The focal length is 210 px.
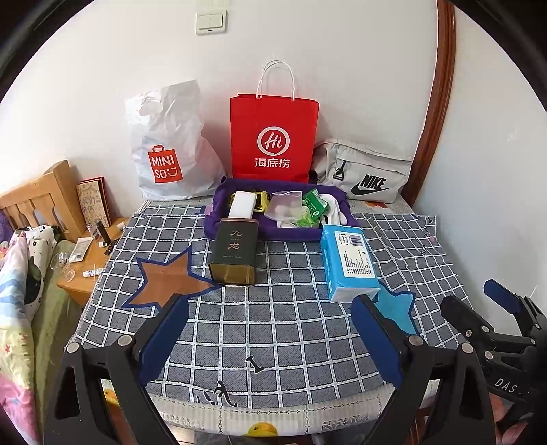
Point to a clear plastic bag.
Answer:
(285, 205)

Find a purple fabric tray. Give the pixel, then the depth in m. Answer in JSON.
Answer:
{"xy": [212, 224], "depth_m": 0.430}

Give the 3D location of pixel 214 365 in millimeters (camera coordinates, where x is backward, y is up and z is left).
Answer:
(-267, -190, 84)

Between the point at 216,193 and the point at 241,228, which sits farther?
the point at 216,193

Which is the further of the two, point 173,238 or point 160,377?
point 173,238

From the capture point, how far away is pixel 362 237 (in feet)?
1.36

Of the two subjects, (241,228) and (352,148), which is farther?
(352,148)

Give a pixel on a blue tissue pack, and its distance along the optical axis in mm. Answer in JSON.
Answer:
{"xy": [349, 264], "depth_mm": 358}

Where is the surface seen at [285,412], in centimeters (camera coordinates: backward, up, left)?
(-22.1, -24.8, -2.1)

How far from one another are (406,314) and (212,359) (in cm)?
36.7

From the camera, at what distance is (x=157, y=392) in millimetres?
217

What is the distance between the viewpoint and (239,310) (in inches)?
13.34

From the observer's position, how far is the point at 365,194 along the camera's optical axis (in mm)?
605

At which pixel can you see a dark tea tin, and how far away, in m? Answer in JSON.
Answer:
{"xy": [234, 255], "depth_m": 0.349}

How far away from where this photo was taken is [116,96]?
0.43m

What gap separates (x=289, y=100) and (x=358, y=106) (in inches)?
11.19

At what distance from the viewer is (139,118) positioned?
36.2 centimetres

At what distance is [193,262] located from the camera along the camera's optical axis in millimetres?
404

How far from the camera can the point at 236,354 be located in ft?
0.93

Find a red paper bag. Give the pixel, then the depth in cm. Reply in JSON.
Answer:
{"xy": [274, 137], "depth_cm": 50.6}

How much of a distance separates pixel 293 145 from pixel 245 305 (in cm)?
41.9

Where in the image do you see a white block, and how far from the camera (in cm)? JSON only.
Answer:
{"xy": [242, 204], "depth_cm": 48.1}

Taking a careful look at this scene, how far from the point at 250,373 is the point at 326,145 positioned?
1.932 ft
